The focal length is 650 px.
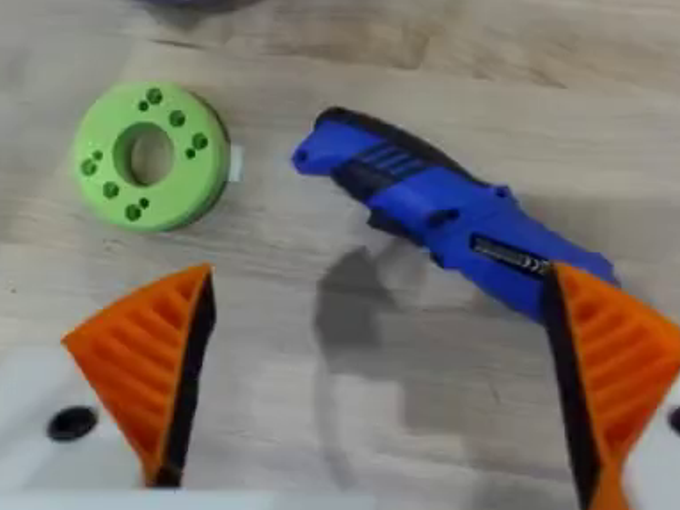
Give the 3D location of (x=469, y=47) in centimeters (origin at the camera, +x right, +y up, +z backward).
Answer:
(7.7, 12.3, -38.1)

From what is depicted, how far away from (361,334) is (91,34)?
0.824ft

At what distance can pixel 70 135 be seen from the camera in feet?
1.355

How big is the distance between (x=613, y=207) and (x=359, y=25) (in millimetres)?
184

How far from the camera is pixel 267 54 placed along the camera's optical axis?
0.397 metres

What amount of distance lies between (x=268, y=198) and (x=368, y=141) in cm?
8.7

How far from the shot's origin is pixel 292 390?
39.4 cm

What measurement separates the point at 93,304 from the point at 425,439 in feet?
0.722

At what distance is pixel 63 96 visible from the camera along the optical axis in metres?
0.414

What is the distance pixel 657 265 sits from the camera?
1.201ft

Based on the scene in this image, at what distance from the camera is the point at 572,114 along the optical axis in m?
0.373

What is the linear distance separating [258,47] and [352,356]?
0.196 m

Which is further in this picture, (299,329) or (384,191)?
(299,329)

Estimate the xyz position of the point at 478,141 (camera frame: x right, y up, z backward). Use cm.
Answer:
(8.2, 6.7, -38.0)

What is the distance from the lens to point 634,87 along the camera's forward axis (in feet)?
1.208

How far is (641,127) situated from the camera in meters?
0.368

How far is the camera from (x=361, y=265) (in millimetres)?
389

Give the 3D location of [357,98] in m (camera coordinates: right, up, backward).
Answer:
(0.011, 0.094, -0.389)

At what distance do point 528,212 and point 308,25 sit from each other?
0.569 feet

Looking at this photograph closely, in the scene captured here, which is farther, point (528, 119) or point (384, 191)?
point (528, 119)

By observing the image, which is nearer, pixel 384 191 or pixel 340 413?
pixel 384 191
